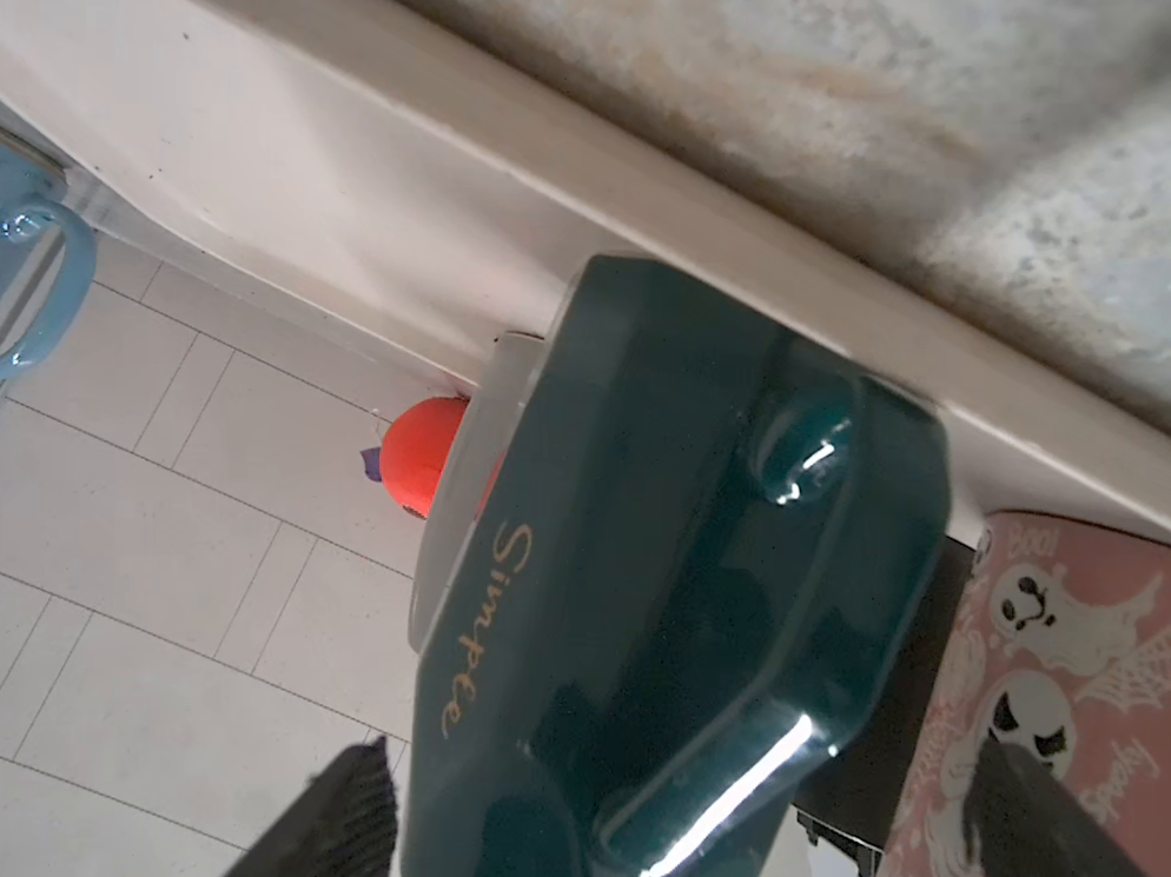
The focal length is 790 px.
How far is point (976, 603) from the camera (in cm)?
20.2
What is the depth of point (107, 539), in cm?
73.8
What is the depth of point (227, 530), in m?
0.762
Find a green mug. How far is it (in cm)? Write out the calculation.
Location: (663, 616)
Edges: (453, 562), (850, 740)
Apparent span = √((850 - 453)² + (740 - 562)²) = 435 px
Real span ≈ 7.3 cm
Distance from the camera = focal length · real span / apparent span = 790 · 7.3 / 435 = 13.3 cm
